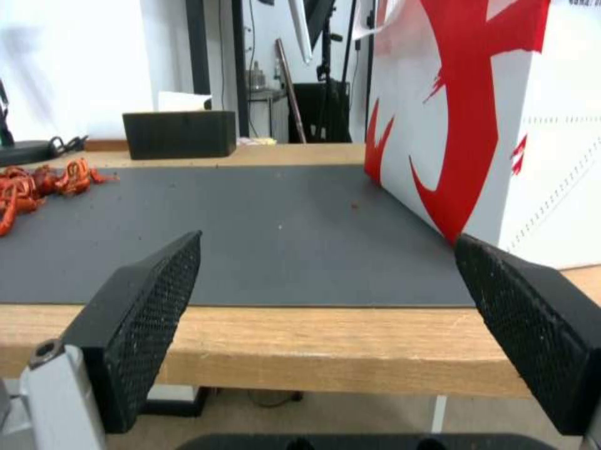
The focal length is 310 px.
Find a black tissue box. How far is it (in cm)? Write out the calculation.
Pixel: (180, 133)
Endpoints: (126, 136), (235, 133)
Apparent size = sqrt((235 - 126)^2 + (136 - 133)^2) = 109 px
True size: about 23.6 cm
Depth = focal length * true size / apparent size = 310 * 23.6 / 109 = 67.1 cm
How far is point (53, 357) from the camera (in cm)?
6.3
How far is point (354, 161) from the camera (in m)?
0.640
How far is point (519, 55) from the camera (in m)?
0.214
